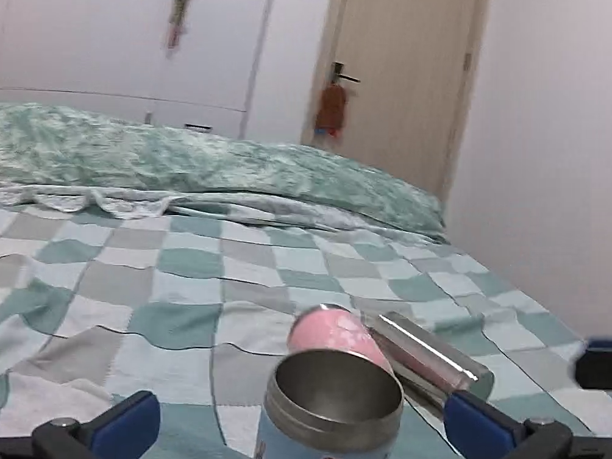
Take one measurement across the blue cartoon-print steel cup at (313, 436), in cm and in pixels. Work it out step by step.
Actual size ≈ 7.5 cm
Edges: (258, 427), (390, 450)
Size in the image = √((390 - 258)² + (450 - 427)²) = 134 px
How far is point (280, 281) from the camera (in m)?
0.714
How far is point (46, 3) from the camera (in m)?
1.595
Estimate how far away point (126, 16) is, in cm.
173.6
